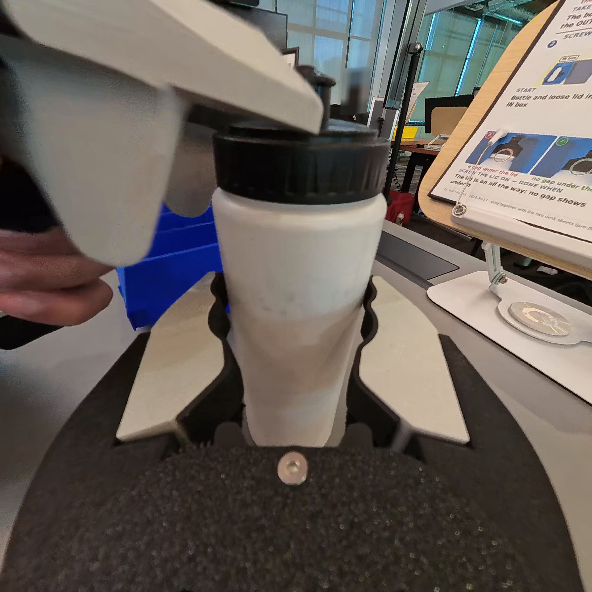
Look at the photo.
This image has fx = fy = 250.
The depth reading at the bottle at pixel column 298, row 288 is 9.2 cm.
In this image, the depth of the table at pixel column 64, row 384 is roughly 23.2 cm.
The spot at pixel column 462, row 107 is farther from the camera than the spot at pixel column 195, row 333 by 190.1 cm.
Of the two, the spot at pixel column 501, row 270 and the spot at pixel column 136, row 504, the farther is the spot at pixel column 501, row 270.
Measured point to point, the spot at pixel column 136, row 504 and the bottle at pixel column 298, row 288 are 6.8 cm apart.
